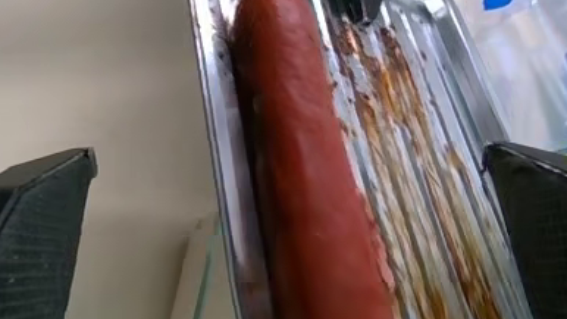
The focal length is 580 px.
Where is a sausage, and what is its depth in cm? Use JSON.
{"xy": [306, 252], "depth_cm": 9.4}
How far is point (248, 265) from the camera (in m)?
0.10
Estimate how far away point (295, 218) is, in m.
0.10
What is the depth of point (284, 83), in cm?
11.3
